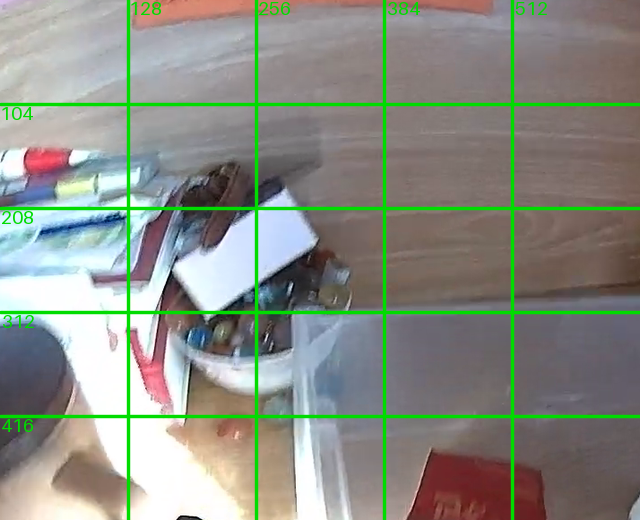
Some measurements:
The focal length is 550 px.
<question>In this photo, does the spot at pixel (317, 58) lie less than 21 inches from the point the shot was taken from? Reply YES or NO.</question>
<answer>YES.</answer>
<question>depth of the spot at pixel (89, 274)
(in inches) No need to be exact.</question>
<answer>Roughly 9 inches.</answer>
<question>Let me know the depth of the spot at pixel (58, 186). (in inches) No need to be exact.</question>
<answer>Roughly 11 inches.</answer>
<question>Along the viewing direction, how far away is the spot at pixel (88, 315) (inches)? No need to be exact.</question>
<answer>Roughly 9 inches.</answer>
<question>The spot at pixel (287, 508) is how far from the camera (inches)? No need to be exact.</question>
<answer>Roughly 10 inches.</answer>
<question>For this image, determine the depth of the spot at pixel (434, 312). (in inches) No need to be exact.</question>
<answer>Roughly 10 inches.</answer>
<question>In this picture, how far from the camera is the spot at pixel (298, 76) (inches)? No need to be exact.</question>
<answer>Roughly 13 inches.</answer>
